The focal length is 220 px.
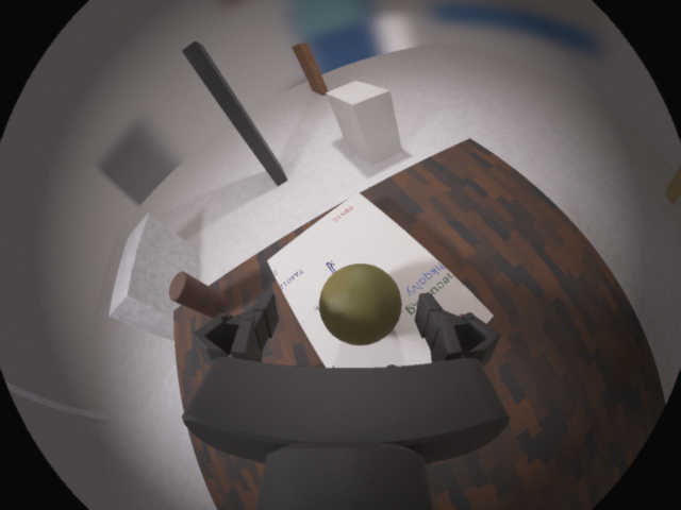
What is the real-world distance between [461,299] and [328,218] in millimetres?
155

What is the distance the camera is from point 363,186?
1.32 metres

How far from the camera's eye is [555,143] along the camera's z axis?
0.99 meters

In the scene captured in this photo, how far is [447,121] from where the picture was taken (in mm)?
1425

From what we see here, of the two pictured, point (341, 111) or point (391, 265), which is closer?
point (391, 265)

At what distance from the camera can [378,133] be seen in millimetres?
1207

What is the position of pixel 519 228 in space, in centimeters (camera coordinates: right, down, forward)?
(19.3, -2.8, 18.4)

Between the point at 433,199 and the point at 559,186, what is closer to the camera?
the point at 433,199

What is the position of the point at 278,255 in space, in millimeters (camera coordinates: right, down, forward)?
(-67, 1, 235)

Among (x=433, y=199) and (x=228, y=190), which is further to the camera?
(x=228, y=190)

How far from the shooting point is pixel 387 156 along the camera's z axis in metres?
1.37

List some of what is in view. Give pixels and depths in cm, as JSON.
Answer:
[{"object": "cylinder", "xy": [196, 295], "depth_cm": 21.7}, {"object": "ball", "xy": [360, 304], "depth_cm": 12.2}, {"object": "book", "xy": [380, 248], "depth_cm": 19.9}]

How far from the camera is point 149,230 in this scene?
108.0cm

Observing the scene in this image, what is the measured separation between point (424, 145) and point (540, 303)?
4.952 ft

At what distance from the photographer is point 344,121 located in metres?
1.32

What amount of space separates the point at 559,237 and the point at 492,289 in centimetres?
11.5

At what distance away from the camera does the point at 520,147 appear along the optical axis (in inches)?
42.73

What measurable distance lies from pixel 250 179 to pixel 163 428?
2216 mm
